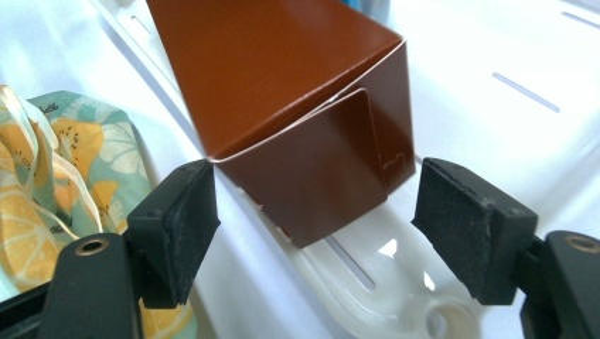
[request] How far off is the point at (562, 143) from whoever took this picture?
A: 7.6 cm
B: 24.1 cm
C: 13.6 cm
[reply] C
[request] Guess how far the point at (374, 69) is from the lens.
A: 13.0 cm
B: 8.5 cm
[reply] B
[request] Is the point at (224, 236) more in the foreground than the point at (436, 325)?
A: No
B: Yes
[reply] A
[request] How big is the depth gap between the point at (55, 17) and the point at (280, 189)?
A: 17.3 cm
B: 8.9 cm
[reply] A
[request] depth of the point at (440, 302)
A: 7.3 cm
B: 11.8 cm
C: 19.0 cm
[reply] B
